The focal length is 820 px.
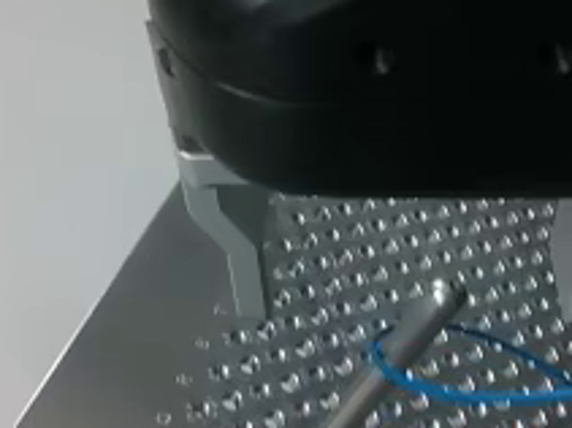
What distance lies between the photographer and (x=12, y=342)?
0.353 metres

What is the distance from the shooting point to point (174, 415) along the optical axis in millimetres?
351

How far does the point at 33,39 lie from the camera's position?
17.96 inches

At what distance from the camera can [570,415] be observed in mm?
400

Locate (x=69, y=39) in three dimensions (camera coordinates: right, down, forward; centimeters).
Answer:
(-11.6, -9.4, 46.3)

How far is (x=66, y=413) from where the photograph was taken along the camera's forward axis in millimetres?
340

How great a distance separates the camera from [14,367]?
347 mm

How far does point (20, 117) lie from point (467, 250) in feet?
0.791

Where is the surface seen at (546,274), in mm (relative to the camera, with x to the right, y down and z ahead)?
(147, 34, 454)

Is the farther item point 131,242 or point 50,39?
point 50,39

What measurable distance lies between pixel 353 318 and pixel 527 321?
0.099 meters

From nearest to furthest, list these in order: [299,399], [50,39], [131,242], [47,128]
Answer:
1. [299,399]
2. [131,242]
3. [47,128]
4. [50,39]

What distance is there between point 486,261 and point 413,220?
4.6 centimetres

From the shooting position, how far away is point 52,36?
0.461 metres

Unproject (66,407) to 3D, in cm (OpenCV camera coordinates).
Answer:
(-8.9, 7.9, 34.1)

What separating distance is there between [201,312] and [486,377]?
146 mm

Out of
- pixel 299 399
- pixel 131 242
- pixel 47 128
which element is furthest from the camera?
pixel 47 128

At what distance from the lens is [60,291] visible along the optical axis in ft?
1.223

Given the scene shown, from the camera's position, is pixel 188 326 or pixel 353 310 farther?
pixel 353 310

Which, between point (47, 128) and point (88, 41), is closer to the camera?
point (47, 128)

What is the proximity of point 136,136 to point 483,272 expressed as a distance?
0.197m

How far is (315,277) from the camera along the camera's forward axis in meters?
0.410

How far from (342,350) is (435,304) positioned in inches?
6.63
